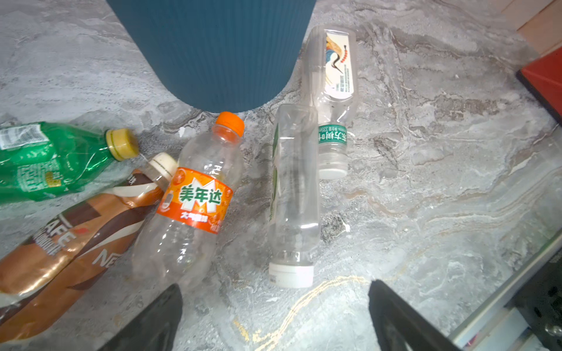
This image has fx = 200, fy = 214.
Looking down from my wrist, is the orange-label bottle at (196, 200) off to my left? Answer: Yep
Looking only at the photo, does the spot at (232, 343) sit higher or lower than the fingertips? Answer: The spot at (232, 343) is lower in the photo.
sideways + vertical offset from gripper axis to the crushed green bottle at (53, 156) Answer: It's 20.9 centimeters left and 2.4 centimeters up in the gripper's frame.
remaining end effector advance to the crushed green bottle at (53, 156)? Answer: The crushed green bottle at (53, 156): 11.9 centimeters.
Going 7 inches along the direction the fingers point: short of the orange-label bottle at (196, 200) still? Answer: Nope
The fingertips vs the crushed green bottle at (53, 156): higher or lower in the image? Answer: The fingertips are lower in the image.
